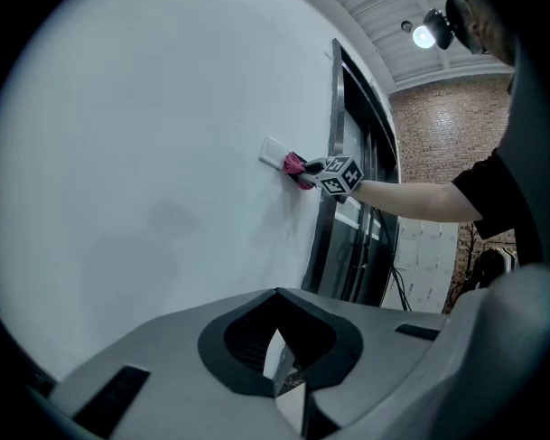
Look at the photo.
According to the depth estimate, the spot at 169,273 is 10.3 inches from the camera.
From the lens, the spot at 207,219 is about 12.1 inches away.
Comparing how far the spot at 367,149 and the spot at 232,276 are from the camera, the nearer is the spot at 232,276.
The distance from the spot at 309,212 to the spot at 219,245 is 13.2 inches.
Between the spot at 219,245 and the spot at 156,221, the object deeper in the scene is the spot at 219,245.
